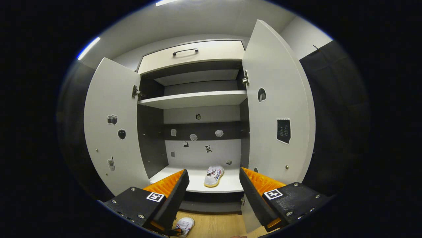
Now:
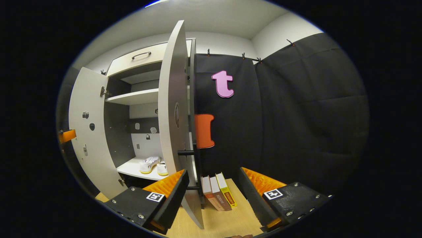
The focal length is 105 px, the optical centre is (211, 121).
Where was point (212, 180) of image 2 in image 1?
hidden
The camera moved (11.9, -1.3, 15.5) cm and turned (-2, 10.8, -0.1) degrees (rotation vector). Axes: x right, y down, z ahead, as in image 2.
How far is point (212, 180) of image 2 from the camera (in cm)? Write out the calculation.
In image 1: hidden, so can't triangulate
Estimated depth ≈ 48.8 cm
